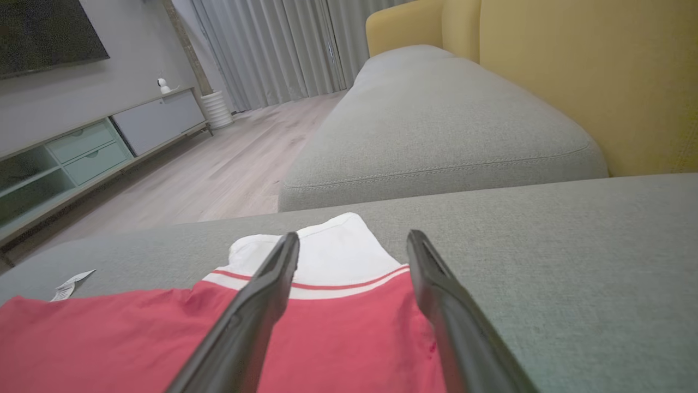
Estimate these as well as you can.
pixel (356, 298)/pixel (155, 38) farther from lens: Pixel (155, 38).
pixel (621, 287)/pixel (259, 238) farther from lens: Pixel (259, 238).
pixel (398, 160)/pixel (324, 94) farther from lens: Pixel (324, 94).
lens-to-pixel (470, 312) distance: 70 mm.
